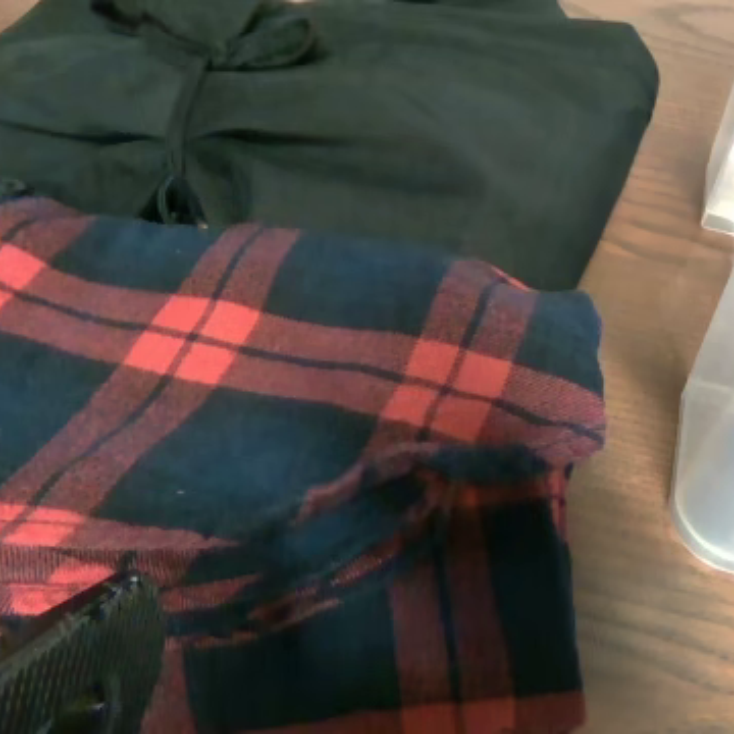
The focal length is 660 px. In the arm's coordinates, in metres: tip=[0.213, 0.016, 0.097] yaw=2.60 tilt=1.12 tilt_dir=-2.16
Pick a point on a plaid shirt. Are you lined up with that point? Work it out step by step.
Plaid shirt: pixel (284, 410)
Spot straight below the gripper: (423, 712)
Offset right in the picture ≈ -0.042 m
Offset up in the picture ≈ 0.070 m
Picture right, in the arm's axes = (cos(yaw), sin(yaw)) = (cos(2.60), sin(2.60)) = (-0.857, 0.516)
Picture up, in the arm's axes = (-sin(yaw), cos(yaw)) = (-0.516, -0.857)
Move = offset right × picture right + offset up × picture up = -0.042 × (-0.857, 0.516) + 0.070 × (-0.516, -0.857) = (0.000, -0.082) m
Goal = tip + move = (0.213, 0.016) + (0.000, -0.082) = (0.213, -0.066) m
Length of the move = √(0.000² + (-0.082)²) = 0.082 m
Lined up (within 0.02 m)? 0.082 ≥ 0.02, so no
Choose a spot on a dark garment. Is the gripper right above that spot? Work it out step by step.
Dark garment: pixel (429, 123)
Spot straight below the gripper: (423, 712)
Offset right in the picture ≈ -0.007 m
Offset up in the picture ≈ 0.202 m
Picture right, in the arm's axes = (cos(yaw), sin(yaw)) = (cos(2.60), sin(2.60)) = (-0.857, 0.516)
Picture up, in the arm's axes = (-sin(yaw), cos(yaw)) = (-0.516, -0.857)
Move = offset right × picture right + offset up × picture up = -0.007 × (-0.857, 0.516) + 0.202 × (-0.516, -0.857) = (-0.098, -0.177) m
Goal = tip + move = (0.213, 0.016) + (-0.098, -0.177) = (0.115, -0.161) m
Length of the move = √((-0.098)² + (-0.177)²) = 0.202 m
Lined up (within 0.02 m)? 0.202 ≥ 0.02, so no
